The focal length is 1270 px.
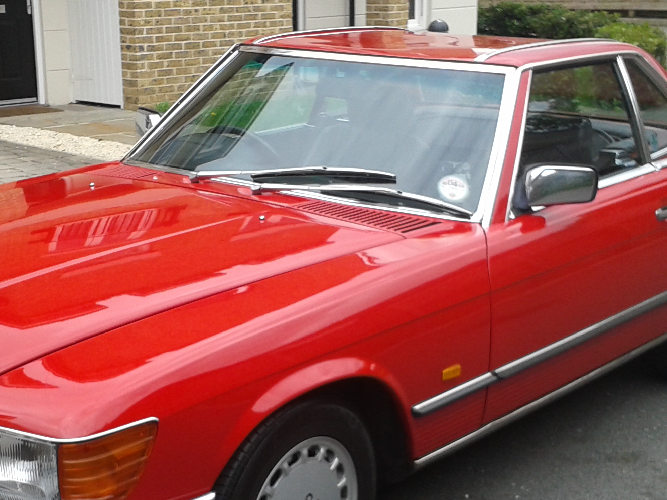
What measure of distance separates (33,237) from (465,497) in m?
1.73

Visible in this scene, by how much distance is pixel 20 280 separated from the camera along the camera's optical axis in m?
3.40

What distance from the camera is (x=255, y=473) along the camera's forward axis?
3141mm

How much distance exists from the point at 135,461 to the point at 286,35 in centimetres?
253

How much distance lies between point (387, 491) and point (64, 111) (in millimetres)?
8865

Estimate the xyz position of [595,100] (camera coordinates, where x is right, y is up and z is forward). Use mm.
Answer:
(986, 563, 4877)

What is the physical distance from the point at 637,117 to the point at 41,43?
8876 mm

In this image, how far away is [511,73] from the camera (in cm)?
436

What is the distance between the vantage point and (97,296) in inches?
129

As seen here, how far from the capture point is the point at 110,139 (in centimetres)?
1074

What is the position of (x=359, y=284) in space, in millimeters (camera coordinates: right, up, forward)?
(70, -96, 3523)

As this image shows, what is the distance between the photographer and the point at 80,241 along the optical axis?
376 centimetres

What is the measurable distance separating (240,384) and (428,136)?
1481mm

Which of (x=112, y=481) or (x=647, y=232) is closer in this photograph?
(x=112, y=481)

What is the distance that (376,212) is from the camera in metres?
4.07

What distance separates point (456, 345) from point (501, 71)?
105 cm

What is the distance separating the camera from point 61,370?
288cm

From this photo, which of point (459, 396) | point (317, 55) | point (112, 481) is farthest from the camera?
point (317, 55)

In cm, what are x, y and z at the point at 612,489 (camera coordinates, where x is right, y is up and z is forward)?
(98, -84, 448)

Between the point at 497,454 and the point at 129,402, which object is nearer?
the point at 129,402

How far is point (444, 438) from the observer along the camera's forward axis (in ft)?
12.8

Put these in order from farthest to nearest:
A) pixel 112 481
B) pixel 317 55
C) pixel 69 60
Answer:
pixel 69 60 > pixel 317 55 > pixel 112 481

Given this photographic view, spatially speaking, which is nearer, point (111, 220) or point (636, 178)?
point (111, 220)
